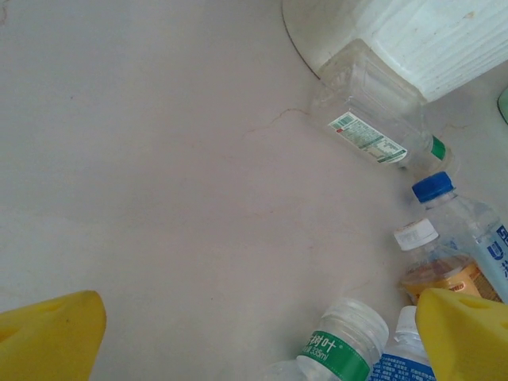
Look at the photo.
Which is it in the photo: is the blue label near column 392, row 368 up or down from the white label near column 362, row 135?
a. down
b. up
a. down
On screen, must the blue label near column 392, row 368 move down or up to reach the blue-capped bottle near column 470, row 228?
a. up
b. down
a. up
which way does the blue-capped bottle need to move to get to the white label near column 362, row 135? left or right?
a. left
b. right
a. left
Should the robot move its gripper left or right to get away from the blue label near column 392, row 368?
a. left
b. right
a. left
